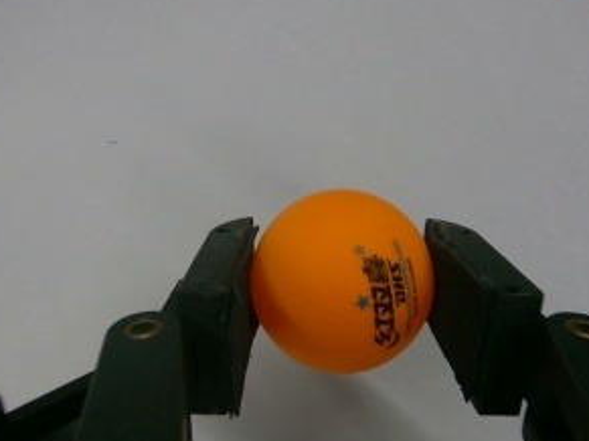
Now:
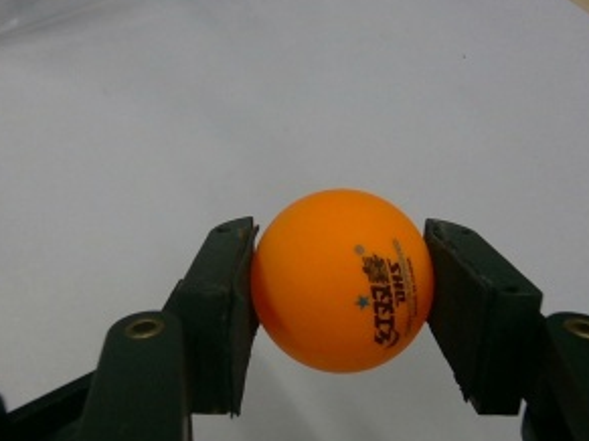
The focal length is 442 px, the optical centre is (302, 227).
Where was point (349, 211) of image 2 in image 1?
moved
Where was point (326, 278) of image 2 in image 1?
moved
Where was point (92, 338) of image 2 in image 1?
out of view
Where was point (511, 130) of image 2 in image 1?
[277, 19]
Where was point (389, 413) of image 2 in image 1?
hidden
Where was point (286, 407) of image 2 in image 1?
out of view
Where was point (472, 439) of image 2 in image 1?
hidden
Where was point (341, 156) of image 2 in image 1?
[71, 79]
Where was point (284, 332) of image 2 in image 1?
on the gripper
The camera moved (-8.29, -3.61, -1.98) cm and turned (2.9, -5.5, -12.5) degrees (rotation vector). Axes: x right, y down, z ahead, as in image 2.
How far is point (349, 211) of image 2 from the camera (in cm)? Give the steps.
Match in image 1: it moved, so can't triangulate
Depth ≈ 8.0 cm
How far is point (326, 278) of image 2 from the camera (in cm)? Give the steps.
Match in image 1: it moved, so can't triangulate
Depth ≈ 7.4 cm
